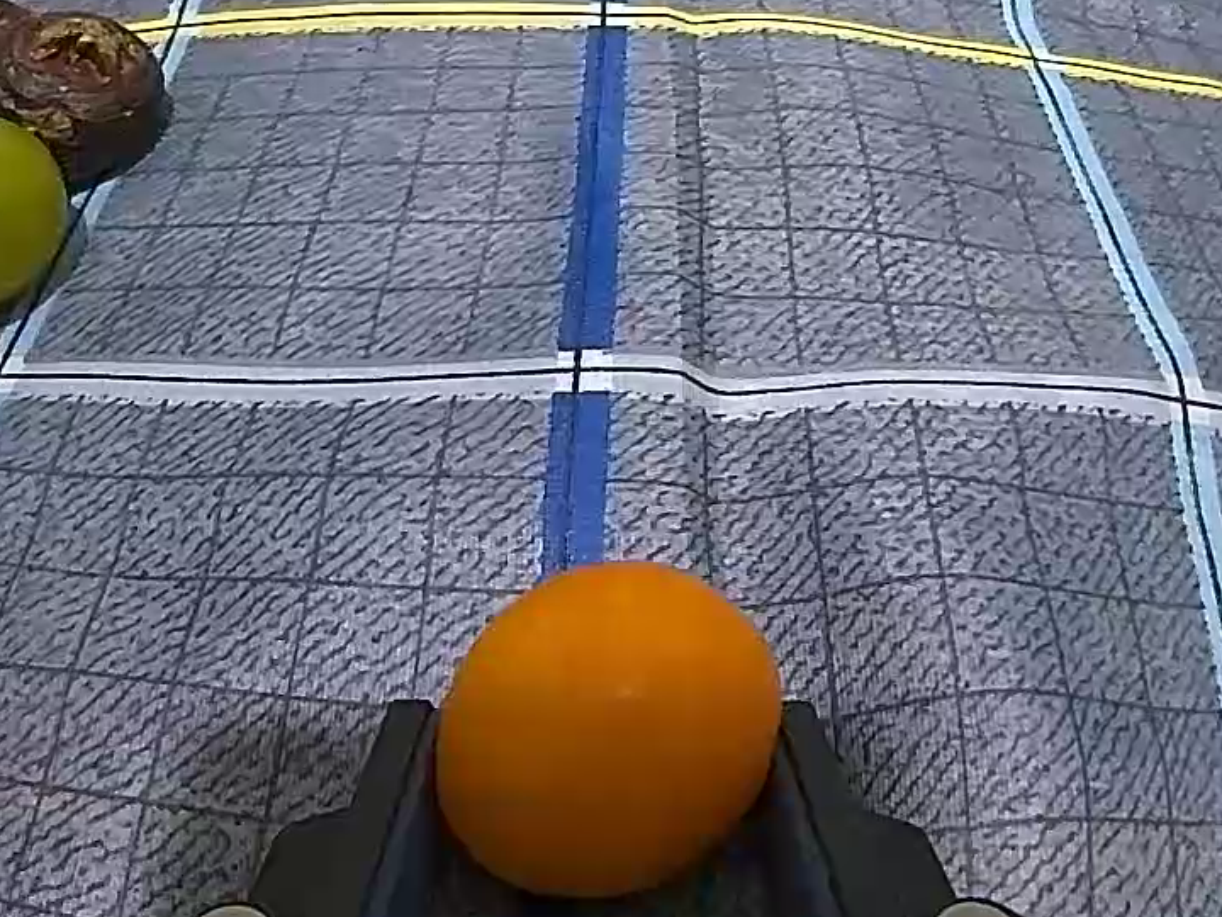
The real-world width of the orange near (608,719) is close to 3.4 cm.
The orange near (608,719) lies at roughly 9.9 cm from the camera.
